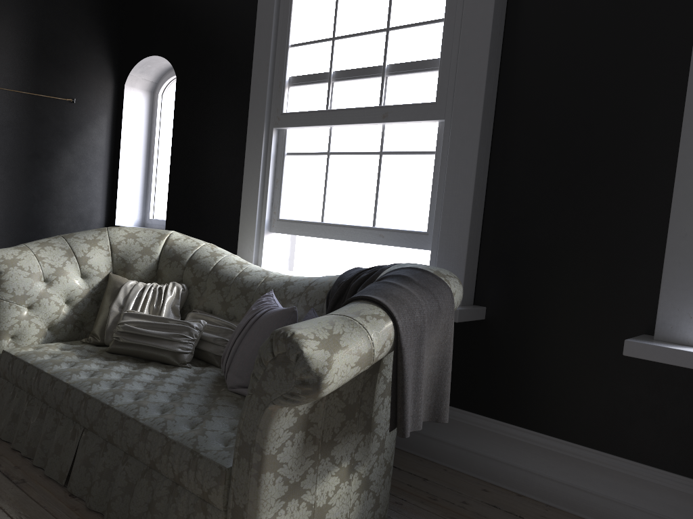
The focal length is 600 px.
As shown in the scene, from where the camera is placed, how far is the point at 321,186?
13.0 feet

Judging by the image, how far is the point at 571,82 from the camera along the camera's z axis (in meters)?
2.94

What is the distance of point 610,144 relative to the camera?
2.82 m

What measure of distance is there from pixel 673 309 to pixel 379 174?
5.85 ft

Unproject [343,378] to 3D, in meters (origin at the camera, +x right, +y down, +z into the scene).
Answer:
(-0.01, 0.32, 1.80)

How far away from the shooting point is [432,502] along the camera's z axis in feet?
9.39

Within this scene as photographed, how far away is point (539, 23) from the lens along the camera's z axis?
3045mm

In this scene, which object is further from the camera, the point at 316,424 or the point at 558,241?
the point at 558,241

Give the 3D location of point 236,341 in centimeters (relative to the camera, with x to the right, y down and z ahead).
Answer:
(-53, 34, 289)

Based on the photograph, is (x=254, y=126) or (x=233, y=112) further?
(x=233, y=112)

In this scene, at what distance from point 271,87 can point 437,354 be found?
264 centimetres

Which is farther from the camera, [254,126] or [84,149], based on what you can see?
[84,149]

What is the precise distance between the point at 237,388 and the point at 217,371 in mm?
405

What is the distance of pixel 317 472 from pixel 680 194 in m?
1.86

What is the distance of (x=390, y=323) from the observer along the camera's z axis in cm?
196

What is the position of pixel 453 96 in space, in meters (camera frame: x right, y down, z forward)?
(0.58, -0.95, 3.24)

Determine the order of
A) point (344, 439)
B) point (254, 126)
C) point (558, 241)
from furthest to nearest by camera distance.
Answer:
point (254, 126), point (558, 241), point (344, 439)

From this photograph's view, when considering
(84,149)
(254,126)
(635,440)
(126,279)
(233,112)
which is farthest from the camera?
(84,149)

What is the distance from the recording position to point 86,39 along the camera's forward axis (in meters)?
5.36

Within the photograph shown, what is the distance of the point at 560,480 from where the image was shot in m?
2.93

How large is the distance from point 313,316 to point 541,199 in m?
1.29

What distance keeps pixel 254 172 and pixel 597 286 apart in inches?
94.8

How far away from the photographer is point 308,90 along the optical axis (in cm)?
396
